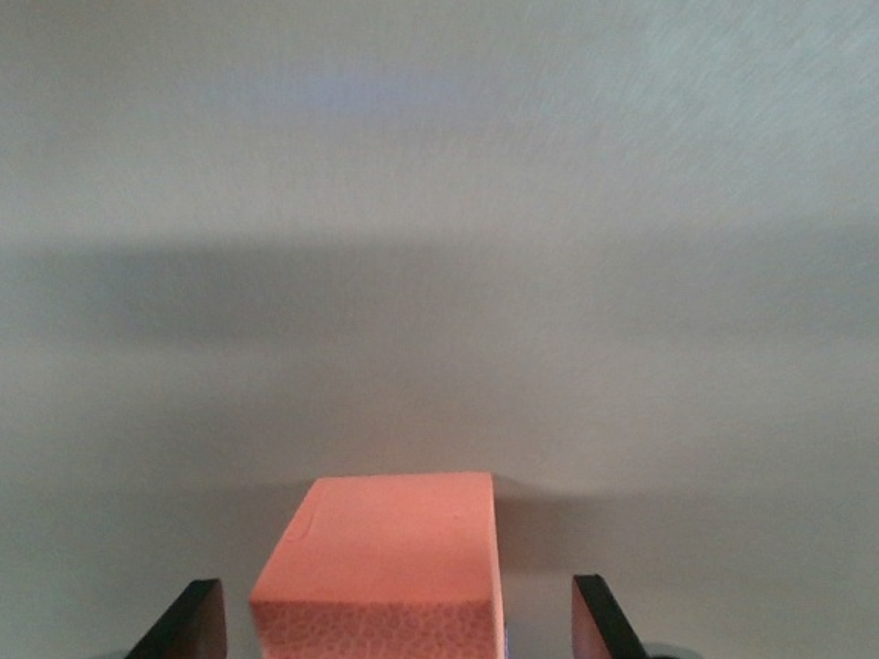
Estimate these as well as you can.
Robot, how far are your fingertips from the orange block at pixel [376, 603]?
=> My estimate: 3.4 centimeters.
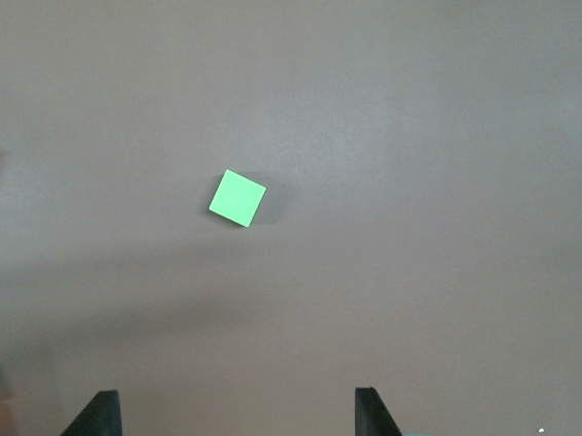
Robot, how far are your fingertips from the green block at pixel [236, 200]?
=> My estimate: 40.8 centimeters.
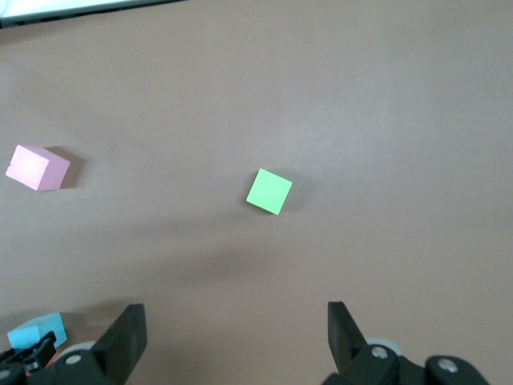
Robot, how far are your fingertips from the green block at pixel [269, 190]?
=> My estimate: 37.0 centimeters.
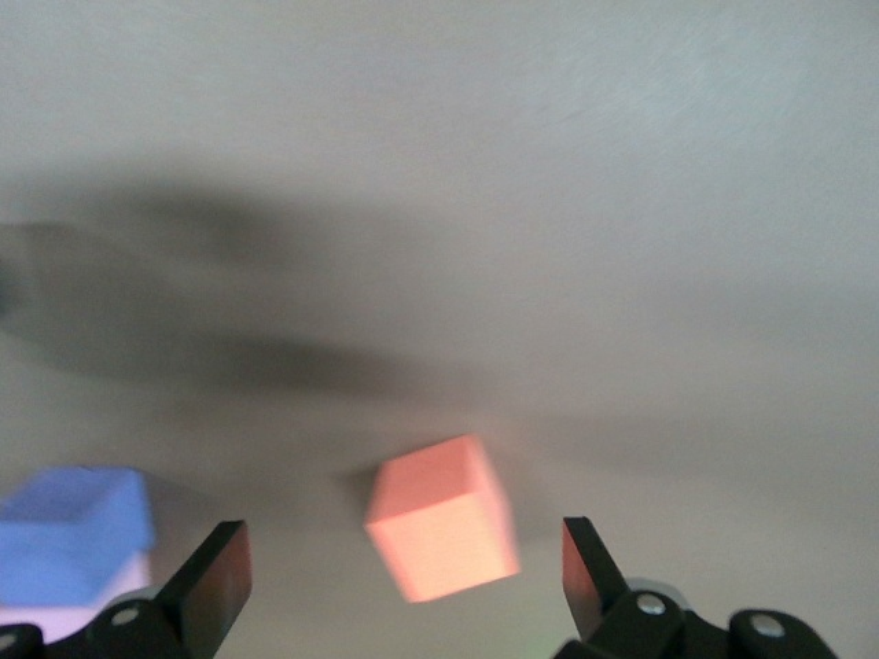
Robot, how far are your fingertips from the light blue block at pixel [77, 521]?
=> My estimate: 23.2 centimeters.
